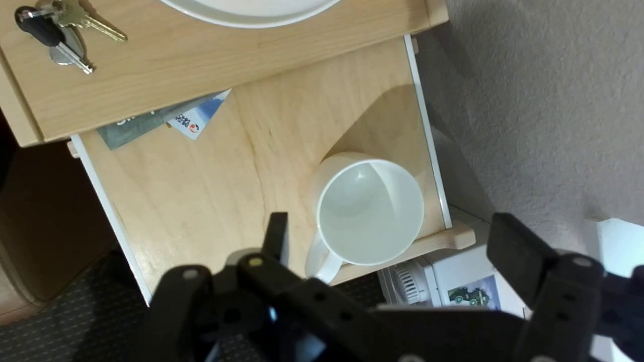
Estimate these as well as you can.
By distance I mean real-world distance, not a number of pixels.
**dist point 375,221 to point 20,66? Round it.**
about 0.33 m

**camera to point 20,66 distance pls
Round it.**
about 0.29 m

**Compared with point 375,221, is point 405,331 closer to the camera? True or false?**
true

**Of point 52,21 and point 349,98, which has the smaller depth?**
point 52,21

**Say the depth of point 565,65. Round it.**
about 0.37 m

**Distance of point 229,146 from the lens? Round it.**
about 0.37 m

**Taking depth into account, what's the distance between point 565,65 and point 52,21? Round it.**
about 0.46 m

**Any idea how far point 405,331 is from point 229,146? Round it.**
about 0.32 m

